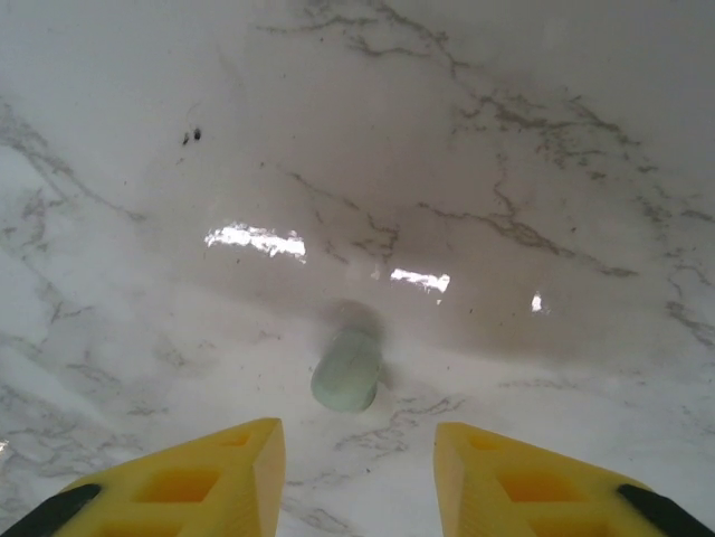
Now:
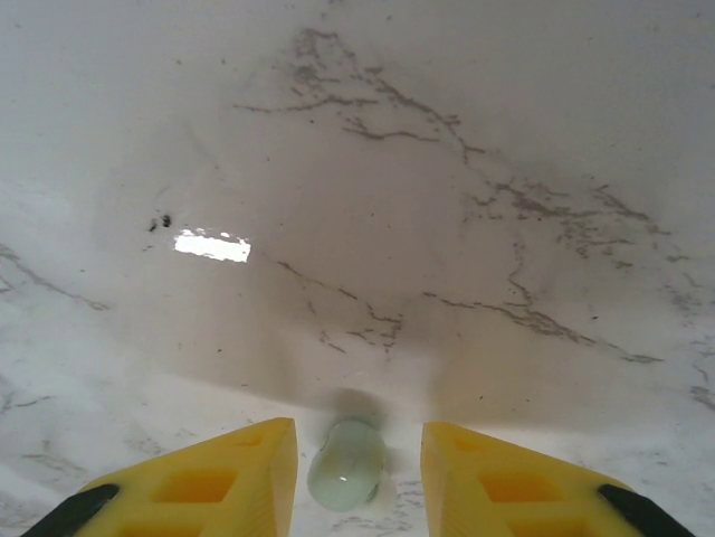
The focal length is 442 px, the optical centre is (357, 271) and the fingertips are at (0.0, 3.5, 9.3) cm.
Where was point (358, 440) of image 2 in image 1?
[357, 345]
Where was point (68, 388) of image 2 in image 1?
[108, 299]
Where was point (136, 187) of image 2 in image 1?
[173, 103]
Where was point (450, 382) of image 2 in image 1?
[443, 294]
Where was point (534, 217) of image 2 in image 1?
[515, 128]
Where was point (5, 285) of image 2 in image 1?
[60, 198]
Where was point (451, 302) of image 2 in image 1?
[443, 213]
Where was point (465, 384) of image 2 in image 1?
[456, 297]
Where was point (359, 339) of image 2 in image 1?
[360, 250]
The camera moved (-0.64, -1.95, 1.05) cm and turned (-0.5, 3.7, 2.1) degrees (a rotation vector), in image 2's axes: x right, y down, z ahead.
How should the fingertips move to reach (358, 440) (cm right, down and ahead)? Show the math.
In image 1: (357, 345)
Lens distortion: small
Corrected for the turn = (357, 345) rotated by (0.5, -3.7, -2.1) degrees = (331, 342)
Shift in y = 342 - 440 = -98 px
Pixels from centre = 342 - 271 = 71 px
Depth = (focal length * move down - pixels from centre * move ahead) / shift = (442 * (-1.95) - 71 * 1.05) / (-98) = (-861.9 - 74.55) / (-98) = -936.45 / (-98) = 9.6 cm
Right of the camera = (x - centre x) * depth / focal length = (358 - 357) * 9.6 / 442 = 0.0 cm
Down from the camera = (y - centre y) * depth / focal length = (440 - 271) * 9.6 / 442 = 3.7 cm
From the fingertips = (right, down, depth) - fingertips = (0.0, 3.7, 9.6) - (0.0, 3.5, 9.3) = (0.0, 0.2, 0.3) cm
Would the fingertips close on that exact spot? yes
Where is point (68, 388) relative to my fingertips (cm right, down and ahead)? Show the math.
In image 1: (108, 299)
Lens distortion: small
Corrected for the turn = (108, 299) rotated by (0.5, -3.7, -2.1) degrees = (70, 306)
Shift in y = 306 - 388 = -82 px
Pixels from centre = 306 - 271 = 35 px
Depth = (focal length * move down - pixels from centre * move ahead) / shift = (442 * (-1.95) - 35 * 1.05) / (-82) = (-861.9 - 36.75) / (-82) = -898.65 / (-82) = 11.0 cm
Right of the camera = (x - centre x) * depth / focal length = (68 - 357) * 11.0 / 442 = -7.2 cm
Down from the camera = (y - centre y) * depth / focal length = (388 - 271) * 11.0 / 442 = 2.9 cm
From the fingertips = (right, down, depth) - fingertips = (-7.2, 2.9, 11.0) - (0.0, 3.5, 9.3) = (-7.2, -0.6, 1.7) cm
Would the fingertips close on that exact spot? no
